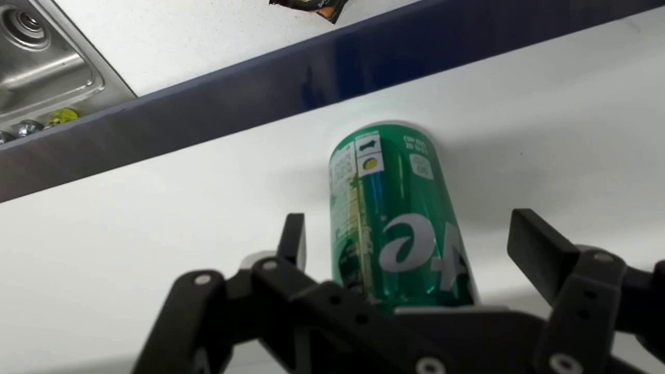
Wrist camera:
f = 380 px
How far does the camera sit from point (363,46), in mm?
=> 208 mm.
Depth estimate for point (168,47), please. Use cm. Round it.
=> 84 cm.
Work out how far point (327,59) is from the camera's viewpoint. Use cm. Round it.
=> 21 cm.
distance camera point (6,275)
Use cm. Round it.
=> 28 cm.
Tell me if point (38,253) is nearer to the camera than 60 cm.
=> Yes.
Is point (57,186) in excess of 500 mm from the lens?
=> No.
